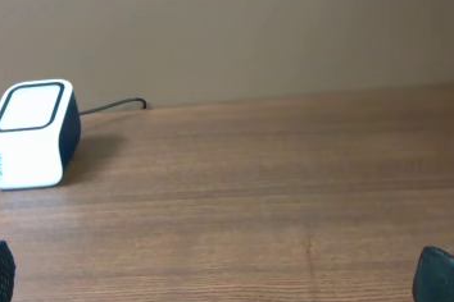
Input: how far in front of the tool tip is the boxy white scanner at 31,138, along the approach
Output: 32.9 cm ahead.
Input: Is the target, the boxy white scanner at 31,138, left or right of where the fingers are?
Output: I'm going with left.
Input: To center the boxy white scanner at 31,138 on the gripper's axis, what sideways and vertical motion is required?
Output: The gripper should go 20.3 cm to the left and 14.3 cm down.
